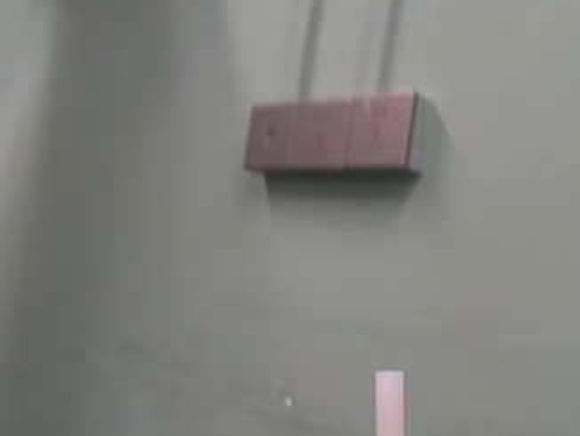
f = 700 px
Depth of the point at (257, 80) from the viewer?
101.9 centimeters
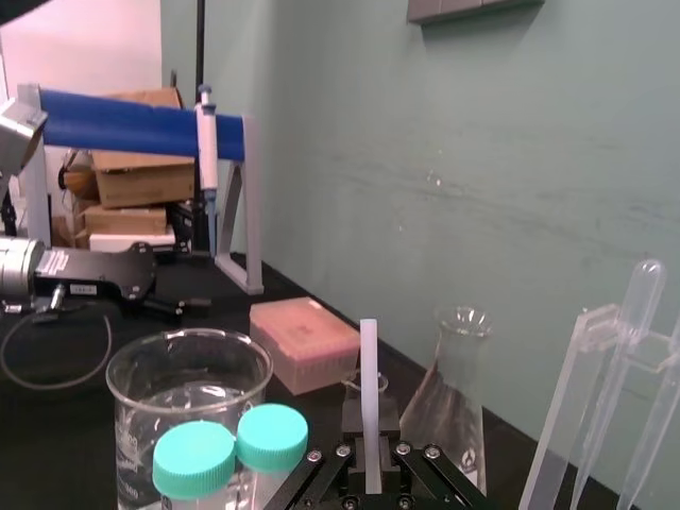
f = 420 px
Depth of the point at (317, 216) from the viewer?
116.9 centimeters
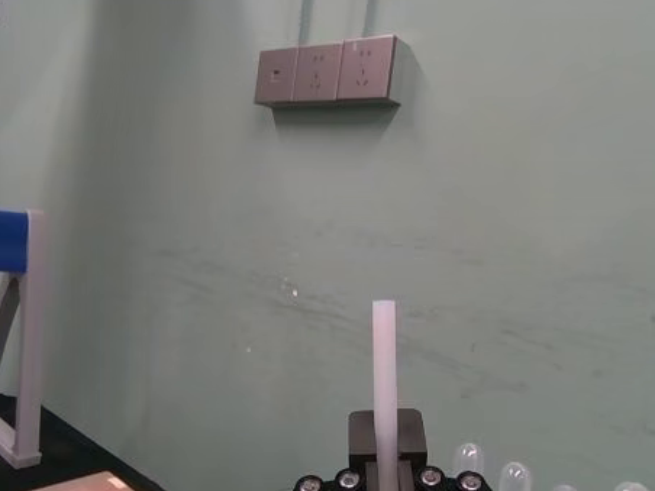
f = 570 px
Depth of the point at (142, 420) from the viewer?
112.5 centimeters
